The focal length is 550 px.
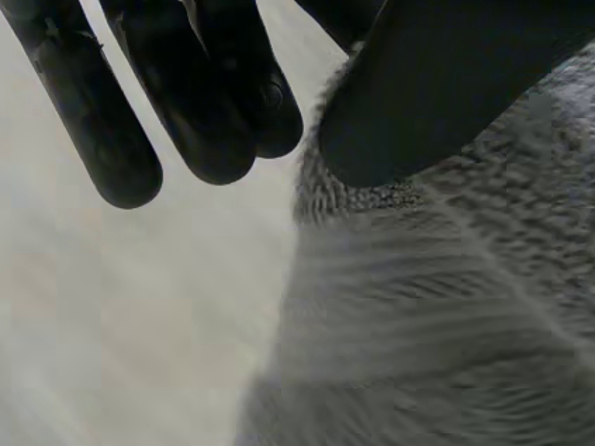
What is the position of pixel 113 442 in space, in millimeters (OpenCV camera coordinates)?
(-173, 205, 523)

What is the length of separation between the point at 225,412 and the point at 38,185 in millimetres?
286

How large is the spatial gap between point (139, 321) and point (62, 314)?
0.240ft

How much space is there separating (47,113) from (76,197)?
91 millimetres

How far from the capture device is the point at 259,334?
54.9cm

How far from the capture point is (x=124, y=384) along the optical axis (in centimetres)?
52.8

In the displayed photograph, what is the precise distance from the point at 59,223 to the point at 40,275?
53 millimetres

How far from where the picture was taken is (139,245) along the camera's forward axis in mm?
539

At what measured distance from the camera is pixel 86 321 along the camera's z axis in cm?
52.7

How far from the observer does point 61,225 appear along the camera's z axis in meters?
0.53

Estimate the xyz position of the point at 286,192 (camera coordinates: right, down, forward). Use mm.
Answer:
(-12, -32, 562)

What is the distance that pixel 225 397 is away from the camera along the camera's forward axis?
1.771 feet

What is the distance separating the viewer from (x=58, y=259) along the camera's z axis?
0.53 m

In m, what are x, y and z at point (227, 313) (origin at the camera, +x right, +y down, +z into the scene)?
(-0.069, 0.088, 0.545)

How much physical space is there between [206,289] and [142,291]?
61 millimetres

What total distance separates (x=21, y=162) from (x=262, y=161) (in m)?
0.24

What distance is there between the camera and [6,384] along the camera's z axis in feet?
1.69

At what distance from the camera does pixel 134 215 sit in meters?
0.54
